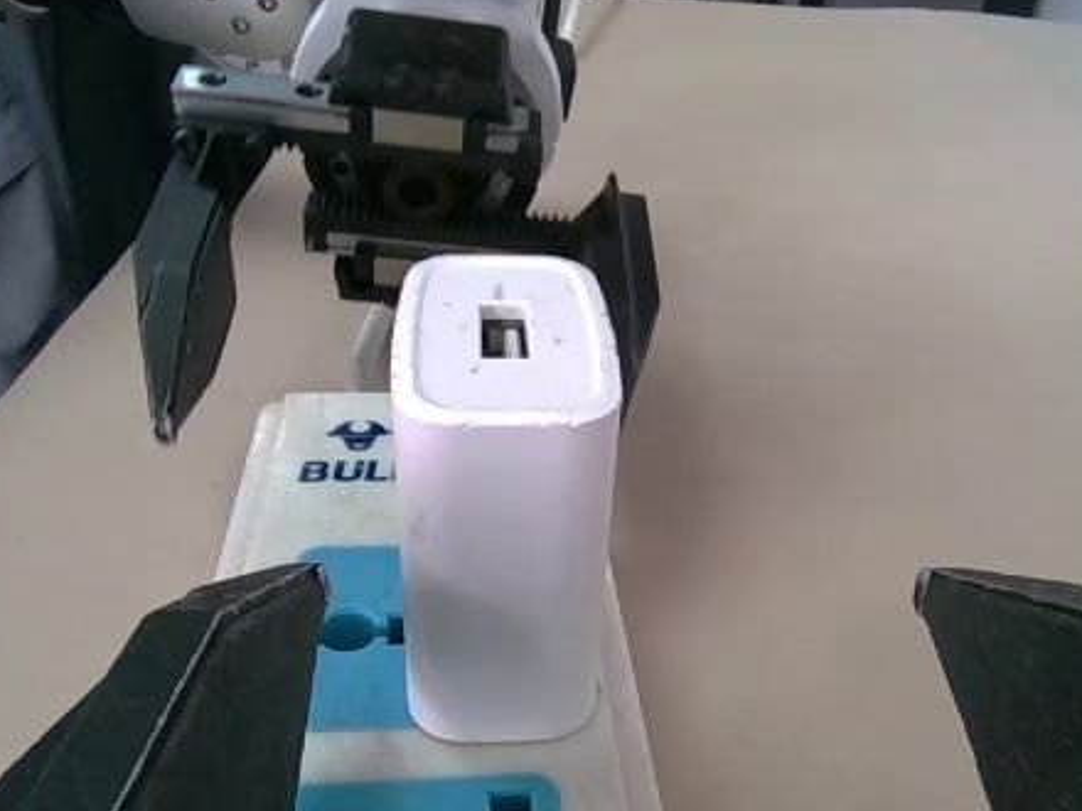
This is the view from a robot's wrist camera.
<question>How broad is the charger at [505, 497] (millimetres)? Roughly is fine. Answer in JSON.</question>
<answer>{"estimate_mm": 24}</answer>
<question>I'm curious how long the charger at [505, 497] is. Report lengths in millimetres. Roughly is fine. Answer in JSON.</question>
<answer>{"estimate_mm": 62}</answer>
